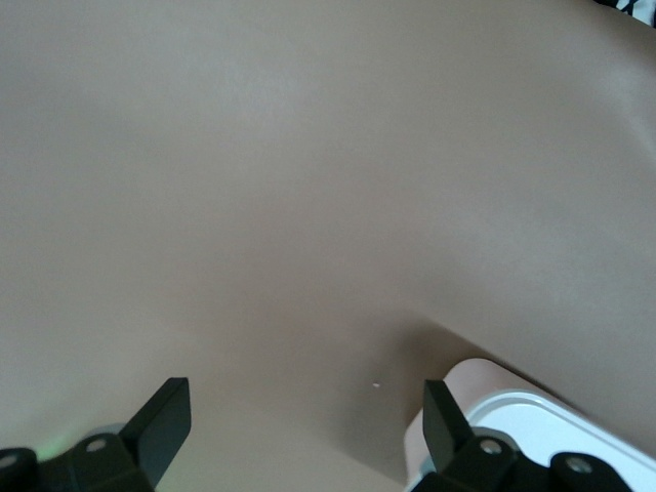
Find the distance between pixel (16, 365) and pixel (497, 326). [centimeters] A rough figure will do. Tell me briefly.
Roughly 72 centimeters in a straight line.
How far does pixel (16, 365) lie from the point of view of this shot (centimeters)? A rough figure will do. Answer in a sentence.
I'd estimate 59 centimeters.
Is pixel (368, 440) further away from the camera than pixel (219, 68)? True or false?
True
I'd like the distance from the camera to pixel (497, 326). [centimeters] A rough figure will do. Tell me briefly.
Roughly 57 centimeters.
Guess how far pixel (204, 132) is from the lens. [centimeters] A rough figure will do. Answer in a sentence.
I'd say 52 centimeters.
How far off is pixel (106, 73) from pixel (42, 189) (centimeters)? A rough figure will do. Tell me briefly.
About 18 centimeters, straight-line.
